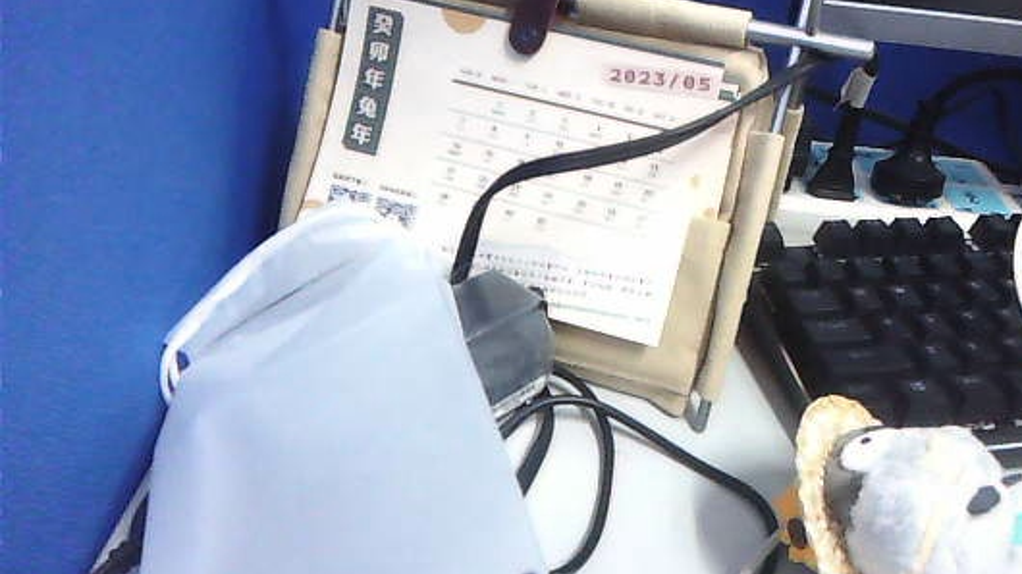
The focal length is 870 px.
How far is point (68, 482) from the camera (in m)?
0.251
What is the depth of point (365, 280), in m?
0.316
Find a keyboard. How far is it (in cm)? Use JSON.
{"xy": [897, 316], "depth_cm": 37.9}
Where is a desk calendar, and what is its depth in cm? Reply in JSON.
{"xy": [438, 108], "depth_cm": 36.0}
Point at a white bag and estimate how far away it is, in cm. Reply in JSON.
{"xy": [340, 538], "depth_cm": 22.4}
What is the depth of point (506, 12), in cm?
35.4
